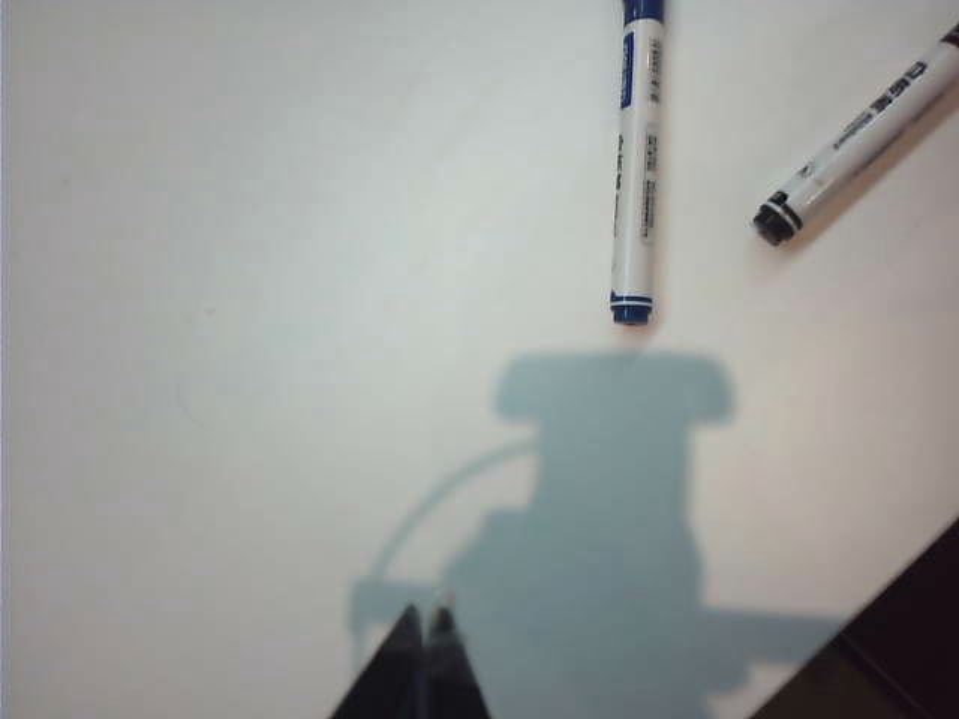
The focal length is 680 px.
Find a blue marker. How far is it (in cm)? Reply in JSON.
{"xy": [634, 231], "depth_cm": 25.1}
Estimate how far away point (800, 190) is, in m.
0.23
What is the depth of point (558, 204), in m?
0.27
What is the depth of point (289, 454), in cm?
30.2
